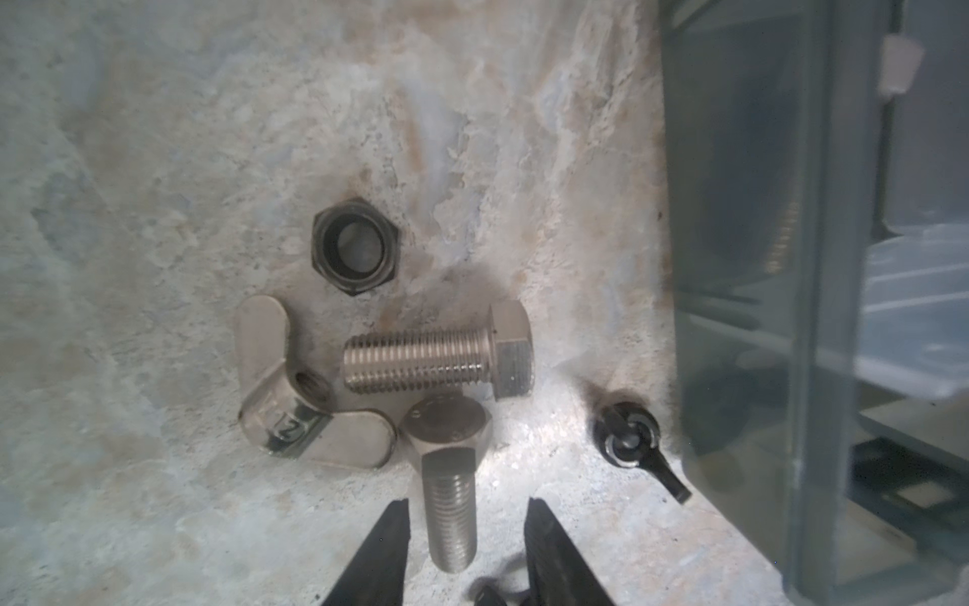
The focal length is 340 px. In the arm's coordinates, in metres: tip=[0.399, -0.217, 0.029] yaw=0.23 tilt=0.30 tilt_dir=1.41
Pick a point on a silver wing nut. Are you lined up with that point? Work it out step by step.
Silver wing nut: at (299, 404)
Spot straight below the gripper: (465, 517)
Gap right in the image ≈ -0.041 m
Gap up in the image ≈ 0.033 m
Image right, in the arm's axes = (cos(yaw), sin(yaw)) = (cos(0.23), sin(0.23)) = (0.974, 0.228)
Image up, in the arm's axes = (-sin(yaw), cos(yaw)) = (-0.228, 0.974)
Move = gap right × image right + gap up × image up = -0.041 × (0.974, 0.228) + 0.033 × (-0.228, 0.974) = (-0.047, 0.023) m
Goal = tip + move = (0.399, -0.217) + (-0.047, 0.023) = (0.352, -0.194) m
Distance to move = √((-0.047)² + 0.023²) = 0.052 m
Lined up (within 0.02 m)? 0.052 ≥ 0.02, so no
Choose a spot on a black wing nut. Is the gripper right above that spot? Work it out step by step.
Black wing nut: at (631, 441)
Spot straight below the gripper: (465, 517)
Gap right in the image ≈ 0.057 m
Gap up in the image ≈ 0.010 m
Image right, in the arm's axes = (cos(yaw), sin(yaw)) = (cos(0.23), sin(0.23)) = (0.974, 0.228)
Image up, in the arm's axes = (-sin(yaw), cos(yaw)) = (-0.228, 0.974)
Move = gap right × image right + gap up × image up = 0.057 × (0.974, 0.228) + 0.010 × (-0.228, 0.974) = (0.053, 0.023) m
Goal = tip + move = (0.399, -0.217) + (0.053, 0.023) = (0.452, -0.194) m
Distance to move = √(0.053² + 0.023²) = 0.058 m
Lined up (within 0.02 m)? 0.058 ≥ 0.02, so no
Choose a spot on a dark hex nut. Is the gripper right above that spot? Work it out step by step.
Dark hex nut: at (355, 246)
Spot straight below the gripper: (465, 517)
Gap right in the image ≈ -0.028 m
Gap up in the image ≈ 0.069 m
Image right, in the arm's axes = (cos(yaw), sin(yaw)) = (cos(0.23), sin(0.23)) = (0.974, 0.228)
Image up, in the arm's axes = (-sin(yaw), cos(yaw)) = (-0.228, 0.974)
Move = gap right × image right + gap up × image up = -0.028 × (0.974, 0.228) + 0.069 × (-0.228, 0.974) = (-0.043, 0.061) m
Goal = tip + move = (0.399, -0.217) + (-0.043, 0.061) = (0.356, -0.156) m
Distance to move = √((-0.043)² + 0.061²) = 0.075 m
Lined up (within 0.02 m)? 0.075 ≥ 0.02, so no
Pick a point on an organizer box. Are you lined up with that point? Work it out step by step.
Organizer box: at (745, 263)
Spot straight below the gripper: (465, 517)
Gap right in the image ≈ 0.063 m
Gap up in the image ≈ 0.065 m
Image right, in the arm's axes = (cos(yaw), sin(yaw)) = (cos(0.23), sin(0.23)) = (0.974, 0.228)
Image up, in the arm's axes = (-sin(yaw), cos(yaw)) = (-0.228, 0.974)
Move = gap right × image right + gap up × image up = 0.063 × (0.974, 0.228) + 0.065 × (-0.228, 0.974) = (0.047, 0.078) m
Goal = tip + move = (0.399, -0.217) + (0.047, 0.078) = (0.446, -0.139) m
Distance to move = √(0.047² + 0.078²) = 0.091 m
Lined up (within 0.02 m)? 0.091 ≥ 0.02, so no
